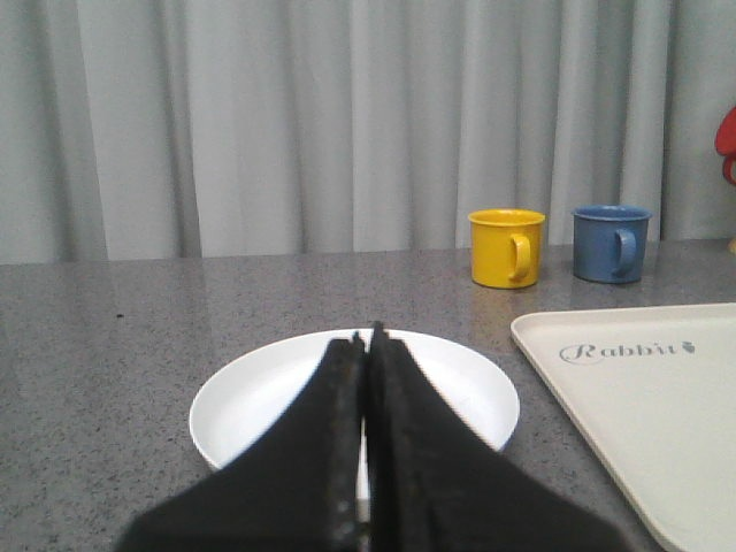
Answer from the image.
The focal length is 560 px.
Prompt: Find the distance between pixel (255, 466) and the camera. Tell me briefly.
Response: 7.1cm, roughly.

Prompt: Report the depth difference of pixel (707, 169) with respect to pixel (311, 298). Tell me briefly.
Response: Around 14.8cm, I think.

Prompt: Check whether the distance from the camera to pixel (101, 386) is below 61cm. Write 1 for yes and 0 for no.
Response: 1

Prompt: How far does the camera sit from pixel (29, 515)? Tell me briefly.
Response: 26.4cm, roughly.

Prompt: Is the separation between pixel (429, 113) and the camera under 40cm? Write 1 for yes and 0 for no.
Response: 0

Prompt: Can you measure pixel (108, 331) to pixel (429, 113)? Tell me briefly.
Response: About 44.3cm.

